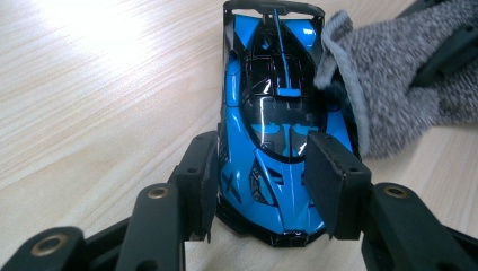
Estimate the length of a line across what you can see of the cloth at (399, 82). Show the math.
Actual size ~ 6.6 cm
Opposite edges: (393, 19), (406, 144)
Apparent size = sqrt((406 - 393)**2 + (144 - 19)**2) = 126 px
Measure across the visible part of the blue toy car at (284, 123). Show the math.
Actual size ~ 5.5 cm
Opposite edges: (221, 122), (345, 124)
Apparent size = sqrt((345 - 221)**2 + (124 - 122)**2) = 124 px
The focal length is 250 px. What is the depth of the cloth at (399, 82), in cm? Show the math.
Depth = focal length * actual size / apparent size = 250 * 6.6 / 126 = 13.1 cm
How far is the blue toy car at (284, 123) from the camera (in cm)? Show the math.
Depth = focal length * actual size / apparent size = 250 * 5.5 / 124 = 11.1 cm
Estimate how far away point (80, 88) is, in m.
0.16
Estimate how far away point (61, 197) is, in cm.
11.9
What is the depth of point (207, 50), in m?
0.18
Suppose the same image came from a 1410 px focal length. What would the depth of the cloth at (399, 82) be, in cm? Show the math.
Depth = focal length * actual size / apparent size = 1410 * 6.6 / 126 = 73.9 cm
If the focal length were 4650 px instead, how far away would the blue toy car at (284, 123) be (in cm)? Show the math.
Depth = focal length * actual size / apparent size = 4650 * 5.5 / 124 = 206.2 cm
